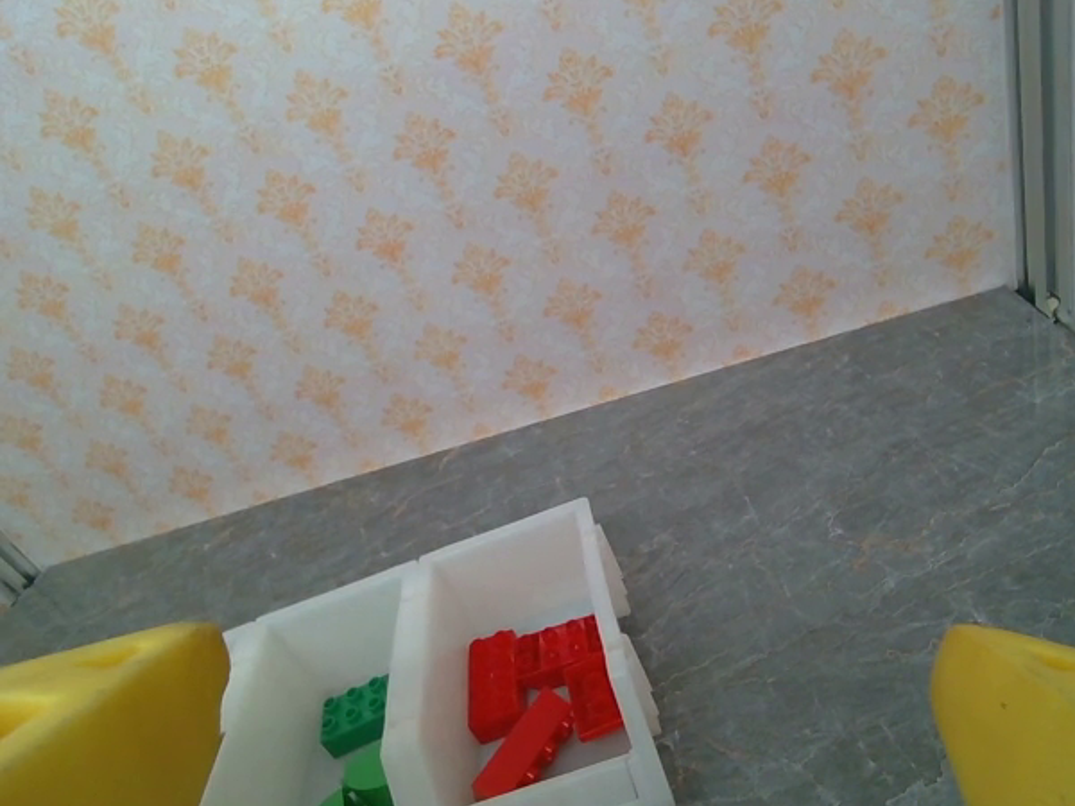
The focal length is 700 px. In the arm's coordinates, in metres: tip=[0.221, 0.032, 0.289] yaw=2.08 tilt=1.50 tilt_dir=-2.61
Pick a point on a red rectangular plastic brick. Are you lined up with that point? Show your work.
Red rectangular plastic brick: pixel (520, 760)
Where the gripper would land, going straight down: below the picture
Error right in the picture ≈ -0.128 m
Error up in the picture ≈ 0.156 m
Picture right, in the arm's axes = (cos(yaw), sin(yaw)) = (cos(2.08), sin(2.08)) = (-0.487, 0.873)
Picture up, in the arm's axes = (-sin(yaw), cos(yaw)) = (-0.873, -0.487)
Move = error right × picture right + error up × picture up = -0.128 × (-0.487, 0.873) + 0.156 × (-0.873, -0.487) = (-0.074, -0.188) m
Target = tip + move = (0.221, 0.032) + (-0.074, -0.188) = (0.147, -0.156) m
Distance to move = √((-0.074)² + (-0.188)²) = 0.202 m
Lined up (within 0.02 m)? 0.202 ≥ 0.02, so no
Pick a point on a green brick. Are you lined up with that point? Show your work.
Green brick: pixel (355, 713)
Where the gripper would land, going straight down: below the picture
Error right in the picture ≈ -0.248 m
Error up in the picture ≈ 0.215 m
Picture right, in the arm's axes = (cos(yaw), sin(yaw)) = (cos(2.08), sin(2.08)) = (-0.487, 0.873)
Picture up, in the arm's axes = (-sin(yaw), cos(yaw)) = (-0.873, -0.487)
Move = error right × picture right + error up × picture up = -0.248 × (-0.487, 0.873) + 0.215 × (-0.873, -0.487) = (-0.067, -0.321) m
Target = tip + move = (0.221, 0.032) + (-0.067, -0.321) = (0.154, -0.289) m
Distance to move = √((-0.067)² + (-0.321)²) = 0.328 m
Lined up (within 0.02 m)? 0.328 ≥ 0.02, so no
